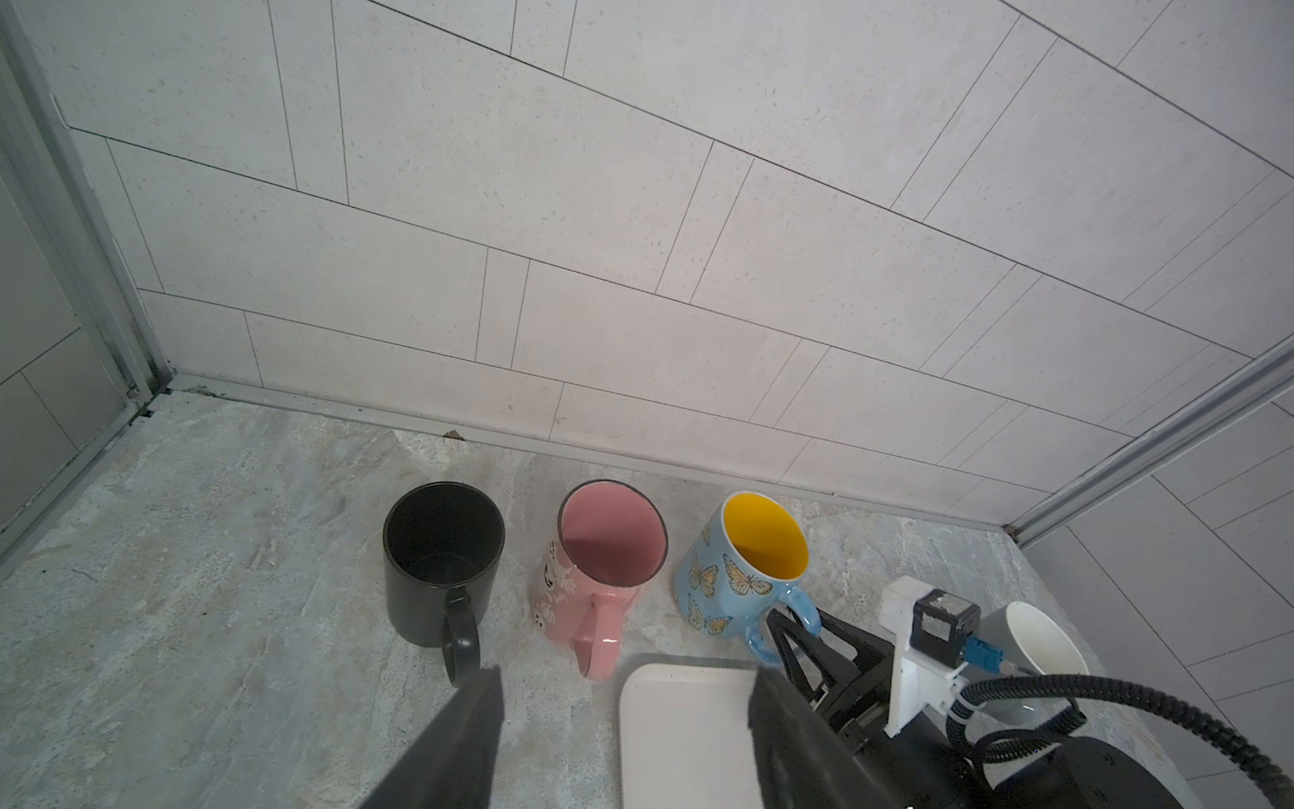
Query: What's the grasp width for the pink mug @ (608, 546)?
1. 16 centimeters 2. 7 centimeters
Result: 2.
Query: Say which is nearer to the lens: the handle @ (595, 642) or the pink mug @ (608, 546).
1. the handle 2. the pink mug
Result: 1.
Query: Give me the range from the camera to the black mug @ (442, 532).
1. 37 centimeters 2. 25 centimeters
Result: 1.
